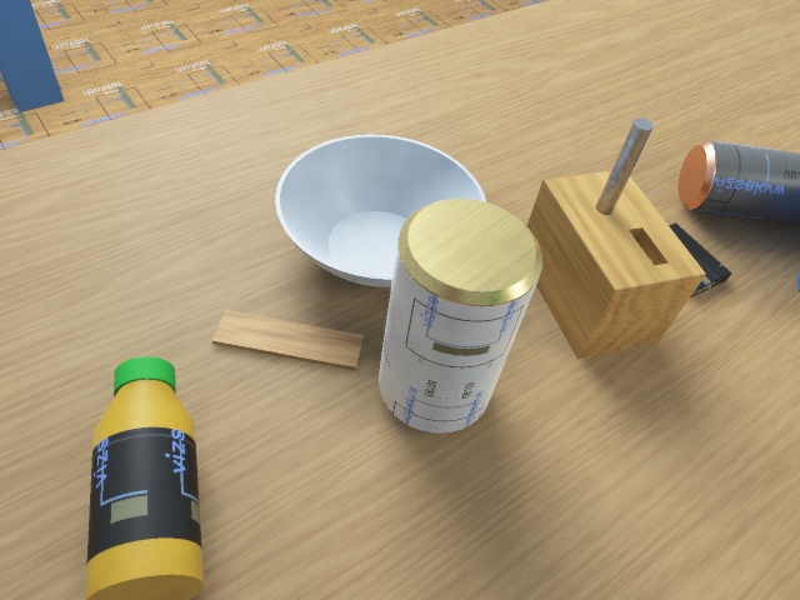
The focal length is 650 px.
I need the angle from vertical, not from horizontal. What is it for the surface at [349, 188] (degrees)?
Approx. 41°.
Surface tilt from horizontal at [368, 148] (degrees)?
Approx. 63°.
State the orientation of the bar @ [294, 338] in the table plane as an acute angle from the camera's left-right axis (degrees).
Approx. 9°.
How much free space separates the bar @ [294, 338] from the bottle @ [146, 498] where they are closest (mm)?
Approx. 39 millimetres.
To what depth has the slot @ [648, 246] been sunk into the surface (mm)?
Approx. 10 millimetres.
